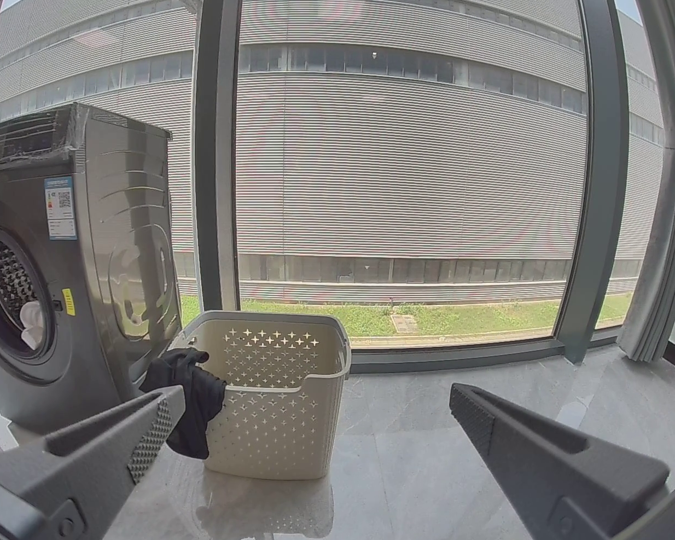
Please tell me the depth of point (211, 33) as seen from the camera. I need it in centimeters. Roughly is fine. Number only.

61

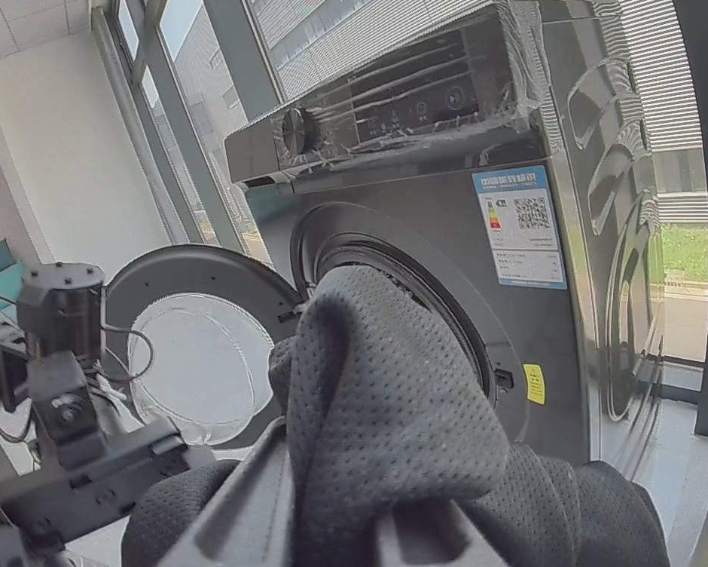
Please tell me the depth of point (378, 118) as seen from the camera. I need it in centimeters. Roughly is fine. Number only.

35

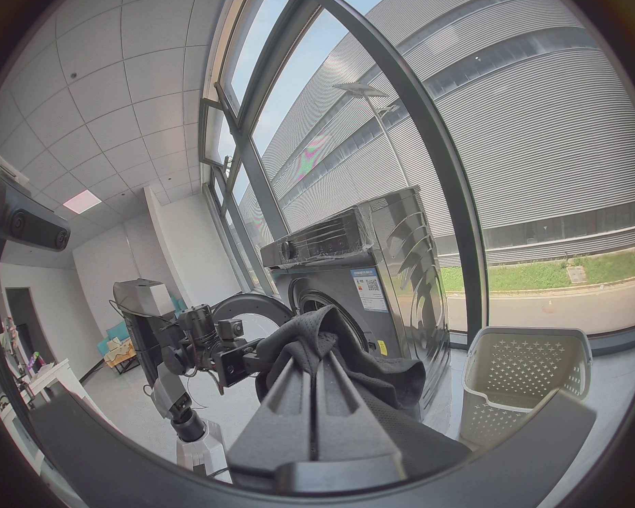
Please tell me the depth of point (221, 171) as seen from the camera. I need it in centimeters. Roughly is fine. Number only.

290

